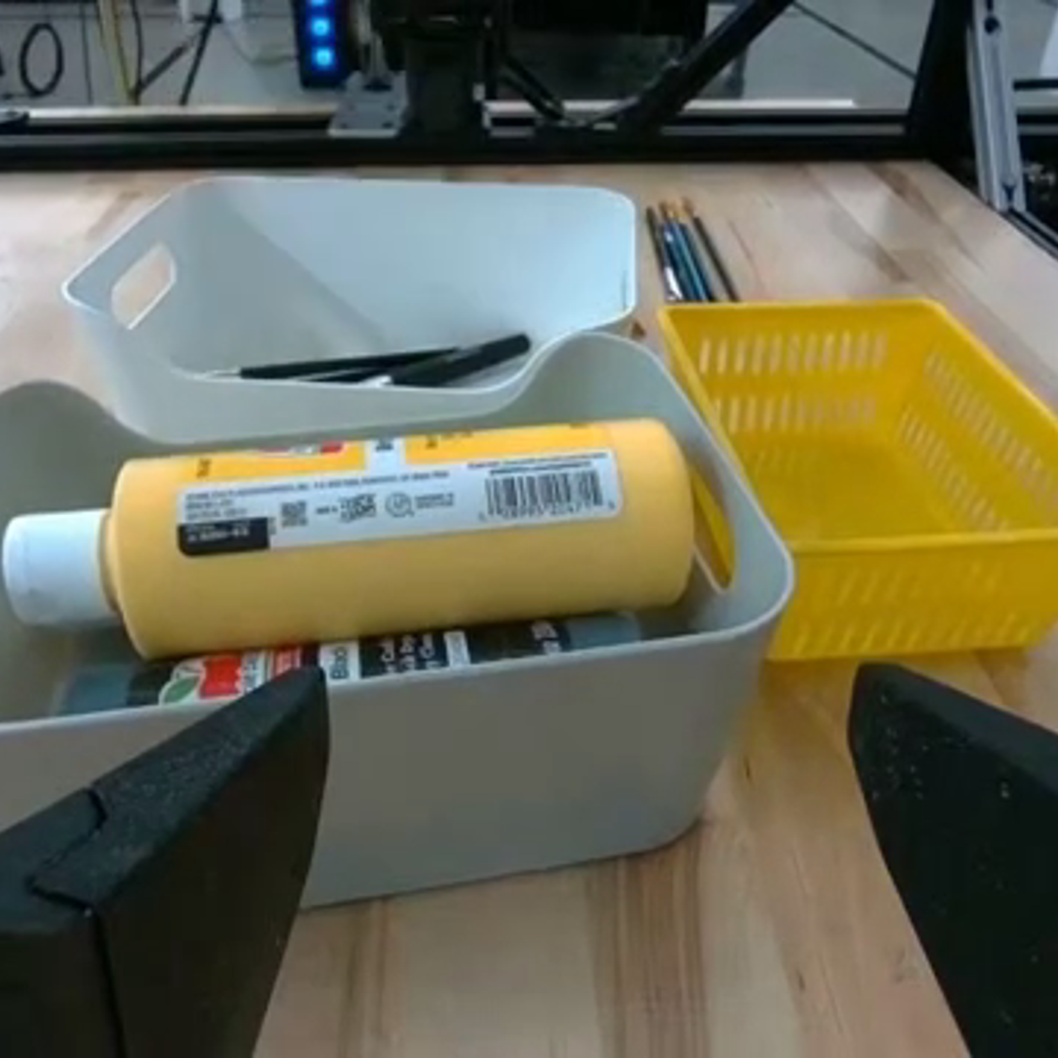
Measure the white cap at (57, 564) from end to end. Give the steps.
Physical span ≈ 2.6 cm
Edges: (53, 516), (62, 624)
Span in pixels = √((62 − 53)² + (624 − 516)²) = 108 px
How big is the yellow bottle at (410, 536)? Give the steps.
Physical span ≈ 16.6 cm
Edges: (5, 571), (693, 512)
Span in pixels = √((693 − 5)² + (571 − 512)²) = 691 px
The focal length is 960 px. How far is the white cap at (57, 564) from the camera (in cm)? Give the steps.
Distance from the camera = focal length × physical span / span in pixels = 960 × 2.6 / 108 = 23.1 cm
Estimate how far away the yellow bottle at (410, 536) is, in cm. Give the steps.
Distance from the camera = focal length × physical span / span in pixels = 960 × 16.6 / 691 = 23.1 cm
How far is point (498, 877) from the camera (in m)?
0.236
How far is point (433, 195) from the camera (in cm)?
41.1
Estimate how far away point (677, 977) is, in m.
0.217
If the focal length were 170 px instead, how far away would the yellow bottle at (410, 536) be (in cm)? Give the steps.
Distance from the camera = focal length × physical span / span in pixels = 170 × 16.6 / 691 = 4.1 cm
